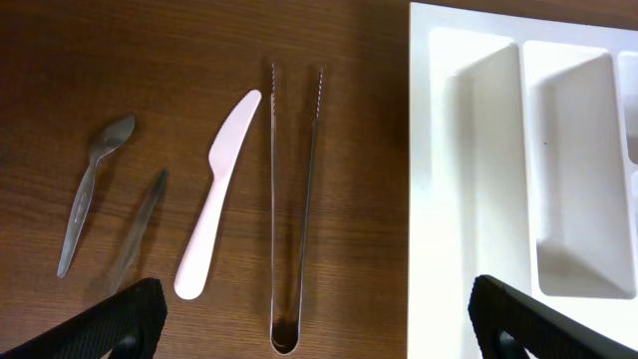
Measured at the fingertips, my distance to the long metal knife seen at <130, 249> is 8in.
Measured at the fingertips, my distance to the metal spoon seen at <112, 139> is 9in.
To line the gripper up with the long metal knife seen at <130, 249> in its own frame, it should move 6in left and 3in down.
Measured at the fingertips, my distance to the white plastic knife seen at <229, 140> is 8in.
